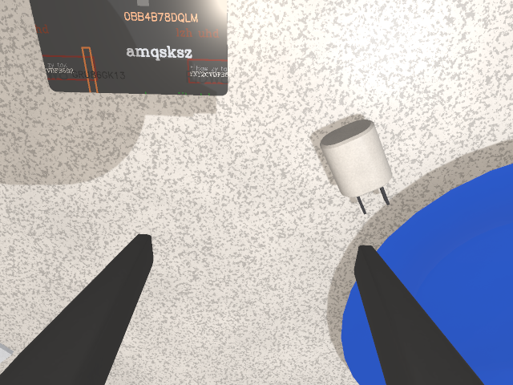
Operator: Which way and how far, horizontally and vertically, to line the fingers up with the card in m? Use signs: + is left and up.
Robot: (0.058, 0.033)
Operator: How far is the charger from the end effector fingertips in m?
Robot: 0.105
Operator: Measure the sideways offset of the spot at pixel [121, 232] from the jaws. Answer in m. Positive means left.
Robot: 0.082
